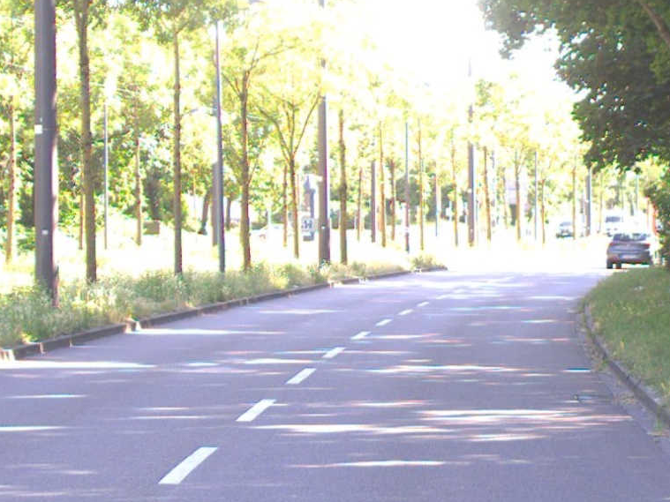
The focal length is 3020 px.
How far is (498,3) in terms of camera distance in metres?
65.4

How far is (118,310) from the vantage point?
42845 mm

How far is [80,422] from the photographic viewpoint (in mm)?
23249

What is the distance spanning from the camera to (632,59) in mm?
52497

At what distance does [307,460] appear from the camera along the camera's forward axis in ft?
64.5

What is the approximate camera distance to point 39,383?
2837cm

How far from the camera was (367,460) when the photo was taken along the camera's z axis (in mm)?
19773
